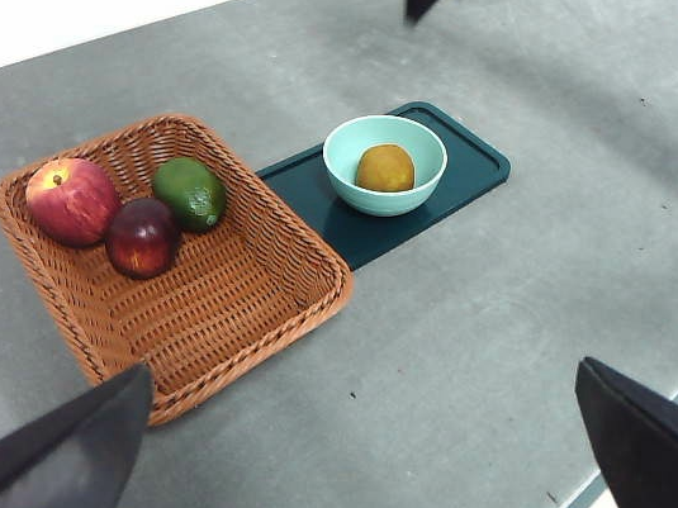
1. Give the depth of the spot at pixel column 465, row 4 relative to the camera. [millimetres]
879 mm.
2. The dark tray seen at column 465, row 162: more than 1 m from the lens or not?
No.
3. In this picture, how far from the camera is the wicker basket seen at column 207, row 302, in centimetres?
50.0 cm.
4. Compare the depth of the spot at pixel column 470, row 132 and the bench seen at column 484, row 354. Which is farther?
The spot at pixel column 470, row 132.
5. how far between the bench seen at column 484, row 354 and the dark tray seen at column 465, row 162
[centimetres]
24.5 cm.
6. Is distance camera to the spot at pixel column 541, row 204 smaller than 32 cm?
No.
